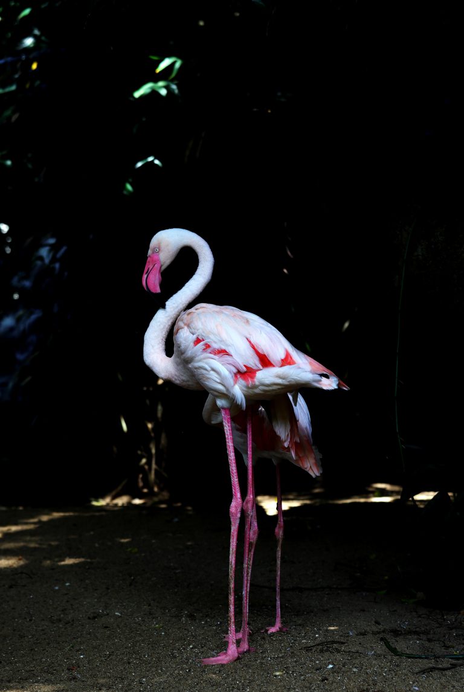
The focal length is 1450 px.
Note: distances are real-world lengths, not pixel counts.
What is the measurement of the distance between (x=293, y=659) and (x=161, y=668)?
55cm

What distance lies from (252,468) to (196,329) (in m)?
0.71

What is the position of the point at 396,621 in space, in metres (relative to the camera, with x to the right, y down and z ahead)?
(0.78, 1.31, 6.94)

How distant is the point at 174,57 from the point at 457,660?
16.0 ft

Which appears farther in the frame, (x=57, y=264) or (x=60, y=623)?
(x=57, y=264)

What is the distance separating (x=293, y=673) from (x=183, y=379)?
67.0 inches

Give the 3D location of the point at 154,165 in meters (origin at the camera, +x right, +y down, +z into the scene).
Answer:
(-0.49, -1.16, 9.33)

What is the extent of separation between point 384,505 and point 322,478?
1751 millimetres

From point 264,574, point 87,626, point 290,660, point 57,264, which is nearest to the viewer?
point 290,660

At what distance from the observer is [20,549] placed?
32.6 ft

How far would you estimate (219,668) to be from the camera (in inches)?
234

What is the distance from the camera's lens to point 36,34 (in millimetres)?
11187

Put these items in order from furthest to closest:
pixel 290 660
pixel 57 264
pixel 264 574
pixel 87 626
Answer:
pixel 57 264 → pixel 264 574 → pixel 87 626 → pixel 290 660

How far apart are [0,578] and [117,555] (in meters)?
1.16

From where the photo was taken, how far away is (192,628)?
22.9ft

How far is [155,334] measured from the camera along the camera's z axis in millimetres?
7164

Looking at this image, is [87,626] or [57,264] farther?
[57,264]

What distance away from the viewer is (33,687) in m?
5.63

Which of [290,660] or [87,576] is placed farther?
[87,576]

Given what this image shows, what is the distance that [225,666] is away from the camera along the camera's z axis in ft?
19.7

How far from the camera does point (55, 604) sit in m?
7.80

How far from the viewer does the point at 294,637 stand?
6.59m

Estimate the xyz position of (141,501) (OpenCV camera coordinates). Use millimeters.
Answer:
(-813, 1399, 13070)
